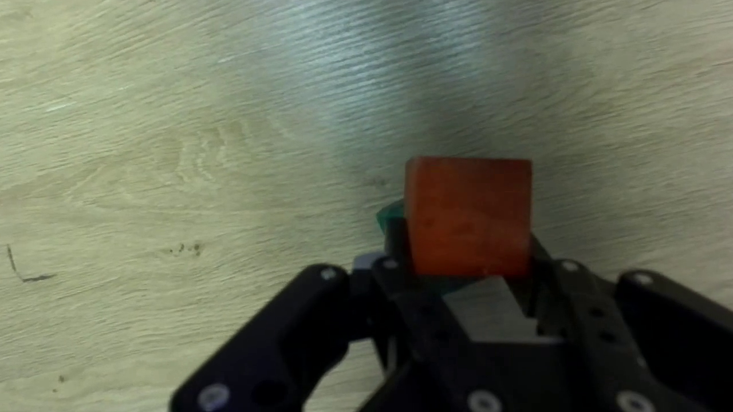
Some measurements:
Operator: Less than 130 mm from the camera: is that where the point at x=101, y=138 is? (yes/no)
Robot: No.
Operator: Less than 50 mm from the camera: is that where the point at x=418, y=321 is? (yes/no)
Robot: No.
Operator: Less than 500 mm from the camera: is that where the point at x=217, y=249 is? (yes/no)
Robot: Yes.
